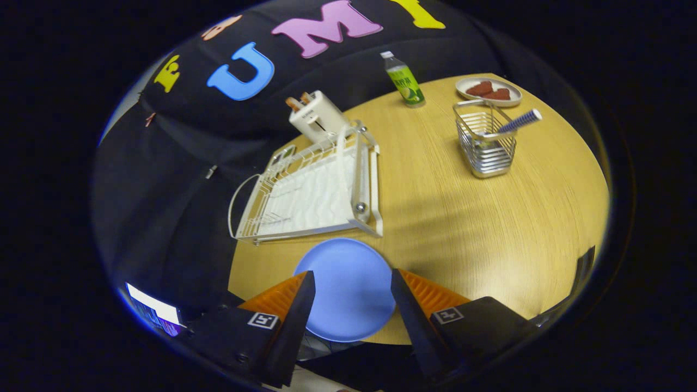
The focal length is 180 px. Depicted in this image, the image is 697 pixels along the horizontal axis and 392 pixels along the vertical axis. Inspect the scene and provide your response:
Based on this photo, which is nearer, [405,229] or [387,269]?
[387,269]

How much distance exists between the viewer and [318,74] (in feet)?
1.657

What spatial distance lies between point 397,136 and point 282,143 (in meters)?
0.666

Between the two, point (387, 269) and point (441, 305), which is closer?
point (441, 305)

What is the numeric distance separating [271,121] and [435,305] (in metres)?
0.911

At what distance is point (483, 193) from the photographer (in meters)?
0.214

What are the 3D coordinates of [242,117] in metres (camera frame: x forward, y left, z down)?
(0.643, 0.538, -0.473)

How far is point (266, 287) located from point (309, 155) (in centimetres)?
47.6

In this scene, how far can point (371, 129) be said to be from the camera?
46.4cm

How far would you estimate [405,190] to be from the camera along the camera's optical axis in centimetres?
29.9

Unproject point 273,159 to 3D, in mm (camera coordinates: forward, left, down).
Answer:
(719, 355, -225)

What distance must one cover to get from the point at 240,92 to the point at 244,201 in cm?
69.8

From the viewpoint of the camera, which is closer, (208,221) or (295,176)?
(295,176)

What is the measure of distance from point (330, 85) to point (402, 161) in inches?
20.55

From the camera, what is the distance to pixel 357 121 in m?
0.336

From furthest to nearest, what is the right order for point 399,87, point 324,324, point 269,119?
point 269,119 > point 399,87 > point 324,324

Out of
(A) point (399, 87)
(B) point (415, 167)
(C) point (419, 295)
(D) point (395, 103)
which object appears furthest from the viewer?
(D) point (395, 103)

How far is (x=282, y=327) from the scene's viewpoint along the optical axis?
62mm

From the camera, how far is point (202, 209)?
69.7 centimetres

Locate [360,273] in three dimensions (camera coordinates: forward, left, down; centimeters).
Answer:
(24.6, -1.1, 11.8)

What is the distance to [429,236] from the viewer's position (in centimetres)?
23.3

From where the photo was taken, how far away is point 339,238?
10.98 inches

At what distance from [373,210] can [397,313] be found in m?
0.189
